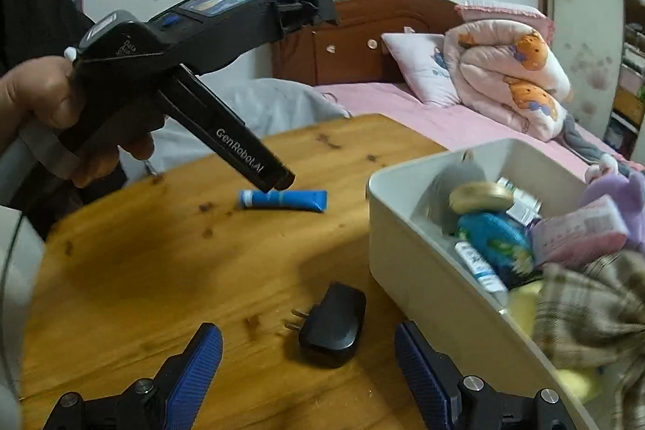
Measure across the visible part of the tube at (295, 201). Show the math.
Real size ≈ 9.9 cm
Opposite edges: (239, 201), (327, 201)
Size in the image = 327 - 239 = 88 px
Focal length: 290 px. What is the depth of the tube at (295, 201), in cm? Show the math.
Distance from the camera = focal length * real size / size in the image = 290 * 9.9 / 88 = 32.6 cm
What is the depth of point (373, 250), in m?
0.217
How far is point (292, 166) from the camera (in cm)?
38.3
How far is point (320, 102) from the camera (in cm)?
73.6
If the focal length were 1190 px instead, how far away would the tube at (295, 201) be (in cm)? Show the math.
Distance from the camera = focal length * real size / size in the image = 1190 * 9.9 / 88 = 133.9 cm
